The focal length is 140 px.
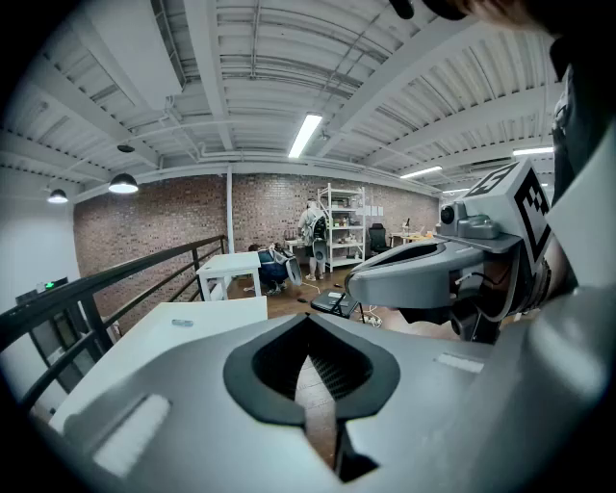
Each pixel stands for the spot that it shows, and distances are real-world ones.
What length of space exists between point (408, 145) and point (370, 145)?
905 mm

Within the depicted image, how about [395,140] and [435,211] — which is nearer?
[395,140]

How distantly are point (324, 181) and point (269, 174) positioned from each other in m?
1.448

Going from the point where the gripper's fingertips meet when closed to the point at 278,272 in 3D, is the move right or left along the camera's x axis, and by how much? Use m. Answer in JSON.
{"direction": "left", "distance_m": 0.477}

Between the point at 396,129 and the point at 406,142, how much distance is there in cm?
38.7

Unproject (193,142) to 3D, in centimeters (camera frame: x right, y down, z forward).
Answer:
(-221.4, -196.5, 204.2)

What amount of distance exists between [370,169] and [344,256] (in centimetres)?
246.8

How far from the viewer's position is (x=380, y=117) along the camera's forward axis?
1.934 metres

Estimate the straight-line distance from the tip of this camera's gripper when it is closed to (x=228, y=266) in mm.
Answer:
1529

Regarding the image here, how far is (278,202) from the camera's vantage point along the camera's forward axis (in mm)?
3371

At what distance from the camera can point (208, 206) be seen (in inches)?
114.37

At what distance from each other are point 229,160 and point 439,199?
808.1 centimetres

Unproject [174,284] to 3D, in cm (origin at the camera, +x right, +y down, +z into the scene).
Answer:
(-317.7, 96.4, 268.0)

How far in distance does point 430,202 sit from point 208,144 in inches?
310.70

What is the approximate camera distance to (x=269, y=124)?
7.299 ft

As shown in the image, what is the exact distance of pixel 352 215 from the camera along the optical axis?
3.855 m

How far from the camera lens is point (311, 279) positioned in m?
2.994

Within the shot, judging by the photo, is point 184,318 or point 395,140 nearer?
point 184,318

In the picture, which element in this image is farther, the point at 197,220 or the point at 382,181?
the point at 382,181

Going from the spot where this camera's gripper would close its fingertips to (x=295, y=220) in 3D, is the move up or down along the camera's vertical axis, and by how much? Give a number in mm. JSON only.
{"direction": "up", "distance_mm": 623}

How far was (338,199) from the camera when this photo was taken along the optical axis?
12.305ft

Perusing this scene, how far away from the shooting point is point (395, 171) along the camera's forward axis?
427.2 cm

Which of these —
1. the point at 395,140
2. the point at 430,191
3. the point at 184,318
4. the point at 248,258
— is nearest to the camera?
the point at 184,318

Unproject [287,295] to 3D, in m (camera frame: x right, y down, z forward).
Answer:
(-0.355, 0.866, 2.377)

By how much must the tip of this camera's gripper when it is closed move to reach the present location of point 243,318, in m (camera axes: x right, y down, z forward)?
(-0.297, 0.276, 0.463)

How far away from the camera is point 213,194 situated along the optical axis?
2912 mm

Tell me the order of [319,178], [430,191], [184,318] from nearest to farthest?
[184,318], [319,178], [430,191]
